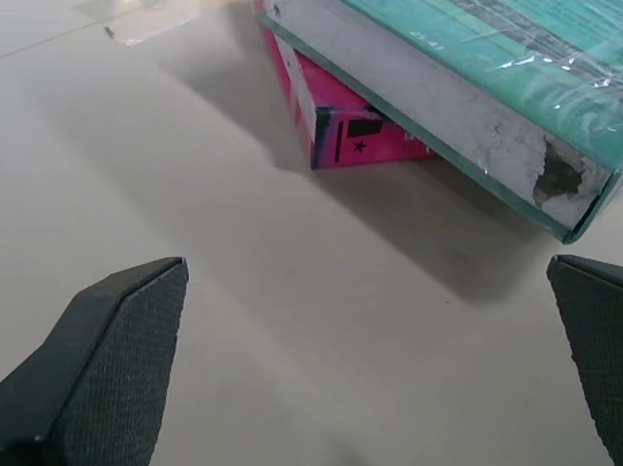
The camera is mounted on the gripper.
Which is at less depth: the pink book located at column 353, row 124 or point column 598, row 274?
point column 598, row 274
Which is at less depth: point column 180, row 218 or point column 132, row 426?
point column 132, row 426
Which is at less depth: point column 344, row 216 or point column 393, row 342?
point column 393, row 342
What's the depth to point column 301, row 69? Measure in metres. Leave out the unit.
0.202
